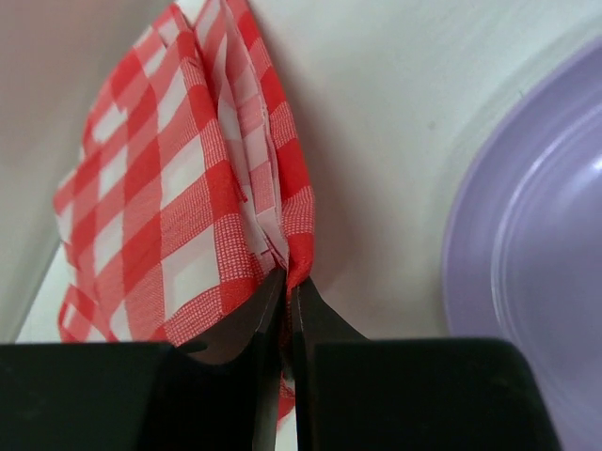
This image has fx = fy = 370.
Give me the range from the camera to the spot at [224, 211]. (in m)
Answer: about 0.182 meters
For this image, determine the depth of the spot at [404, 206]. (in m)
Answer: about 0.193 meters
Give me the direct distance from the spot at [260, 329] to the spot at [407, 180]. (in m)
Answer: about 0.132 meters
